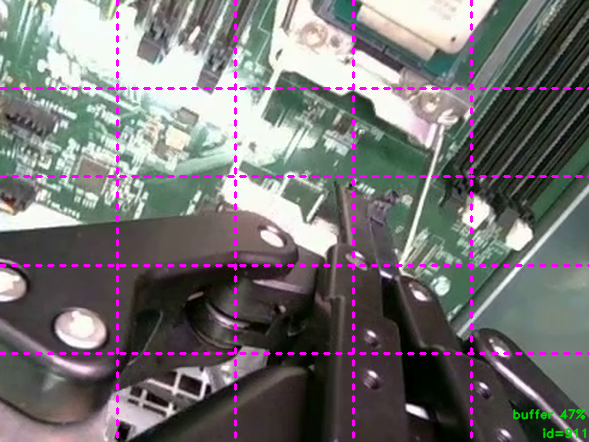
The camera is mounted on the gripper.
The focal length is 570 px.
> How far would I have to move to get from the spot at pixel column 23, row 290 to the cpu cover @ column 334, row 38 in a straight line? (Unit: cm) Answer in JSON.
{"value_cm": 14.4}
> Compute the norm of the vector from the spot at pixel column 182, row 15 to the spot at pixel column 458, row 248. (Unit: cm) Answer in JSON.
{"value_cm": 13.7}
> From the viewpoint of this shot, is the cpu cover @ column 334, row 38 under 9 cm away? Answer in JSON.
{"value": false}
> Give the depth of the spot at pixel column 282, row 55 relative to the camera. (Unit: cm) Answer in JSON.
{"value_cm": 19.5}
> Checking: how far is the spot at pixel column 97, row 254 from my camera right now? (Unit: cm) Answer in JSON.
{"value_cm": 8.5}
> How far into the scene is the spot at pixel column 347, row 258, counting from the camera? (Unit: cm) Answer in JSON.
{"value_cm": 12.1}
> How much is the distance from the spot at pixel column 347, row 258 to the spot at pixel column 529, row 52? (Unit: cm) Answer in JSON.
{"value_cm": 11.9}
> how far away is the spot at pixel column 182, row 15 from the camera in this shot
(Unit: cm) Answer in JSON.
{"value_cm": 18.7}
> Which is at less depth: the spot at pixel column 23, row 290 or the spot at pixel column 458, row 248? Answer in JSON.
{"value": "spot at pixel column 23, row 290"}
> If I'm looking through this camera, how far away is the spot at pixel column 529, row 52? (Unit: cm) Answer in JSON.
{"value_cm": 19.4}
